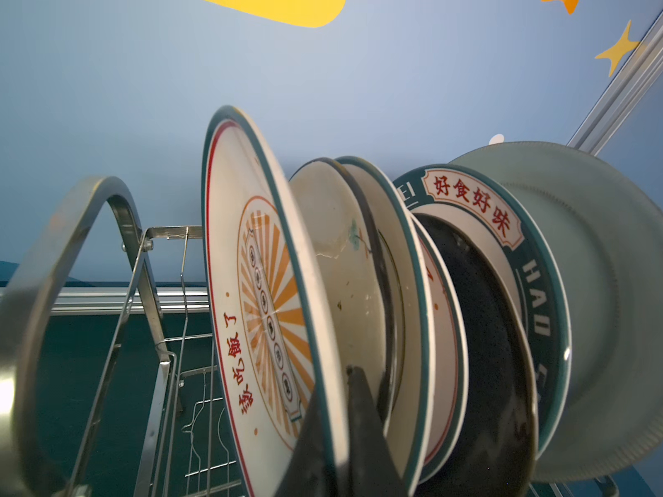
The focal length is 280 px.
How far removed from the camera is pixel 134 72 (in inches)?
11.80

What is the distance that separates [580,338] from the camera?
0.171m

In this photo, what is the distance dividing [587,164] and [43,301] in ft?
0.939

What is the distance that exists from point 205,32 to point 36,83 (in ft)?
0.626

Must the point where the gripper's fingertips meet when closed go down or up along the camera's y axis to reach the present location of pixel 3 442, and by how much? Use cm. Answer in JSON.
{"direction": "down", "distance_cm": 1.7}

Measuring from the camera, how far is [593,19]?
0.358 meters

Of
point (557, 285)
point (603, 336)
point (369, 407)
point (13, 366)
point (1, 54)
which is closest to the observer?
point (369, 407)

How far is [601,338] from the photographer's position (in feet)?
0.535

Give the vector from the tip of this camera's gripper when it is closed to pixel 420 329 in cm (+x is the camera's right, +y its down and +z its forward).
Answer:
(3.4, -1.7, 0.4)

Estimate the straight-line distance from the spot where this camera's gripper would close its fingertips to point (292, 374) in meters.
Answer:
0.057

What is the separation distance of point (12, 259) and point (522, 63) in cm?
80.9

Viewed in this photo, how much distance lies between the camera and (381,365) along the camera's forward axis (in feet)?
0.357

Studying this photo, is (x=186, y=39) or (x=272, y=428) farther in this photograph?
(x=186, y=39)

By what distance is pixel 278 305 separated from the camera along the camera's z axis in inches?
6.14

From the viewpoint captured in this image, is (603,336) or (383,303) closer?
(383,303)

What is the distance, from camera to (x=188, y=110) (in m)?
0.337

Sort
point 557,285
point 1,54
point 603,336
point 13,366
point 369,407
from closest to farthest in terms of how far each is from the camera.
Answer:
point 369,407
point 13,366
point 557,285
point 603,336
point 1,54

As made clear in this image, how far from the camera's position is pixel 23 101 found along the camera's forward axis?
298mm

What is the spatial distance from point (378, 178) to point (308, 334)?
0.273 feet

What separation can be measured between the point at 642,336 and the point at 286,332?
183 millimetres

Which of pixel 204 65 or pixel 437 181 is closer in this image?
pixel 437 181

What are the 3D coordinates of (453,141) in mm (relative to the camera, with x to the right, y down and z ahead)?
(196, -163, 443)

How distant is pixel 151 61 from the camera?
0.971 feet

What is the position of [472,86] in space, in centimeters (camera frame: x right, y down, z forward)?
(20.3, -21.9, 38.9)

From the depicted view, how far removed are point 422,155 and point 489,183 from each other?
1.025 feet

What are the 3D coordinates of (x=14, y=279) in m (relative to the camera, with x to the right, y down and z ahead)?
(-0.124, 0.011, 0.109)

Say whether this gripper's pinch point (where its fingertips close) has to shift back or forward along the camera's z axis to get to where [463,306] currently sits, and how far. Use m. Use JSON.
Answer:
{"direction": "forward", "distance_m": 0.041}
